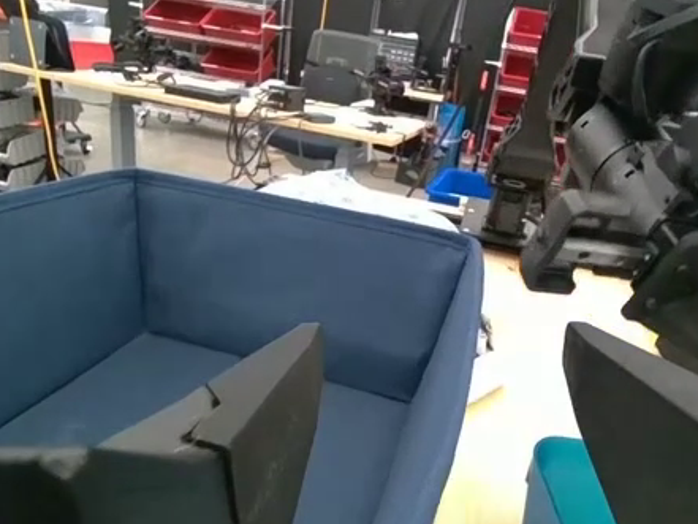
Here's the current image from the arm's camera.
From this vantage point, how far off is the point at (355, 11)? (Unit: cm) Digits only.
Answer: 411.6
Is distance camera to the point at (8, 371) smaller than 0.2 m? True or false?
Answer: false
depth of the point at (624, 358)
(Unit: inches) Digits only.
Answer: 3.2
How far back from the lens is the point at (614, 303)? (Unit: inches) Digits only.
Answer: 23.0
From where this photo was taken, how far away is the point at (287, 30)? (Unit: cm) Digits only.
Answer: 442.0
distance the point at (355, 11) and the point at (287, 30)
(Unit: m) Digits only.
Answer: 0.652
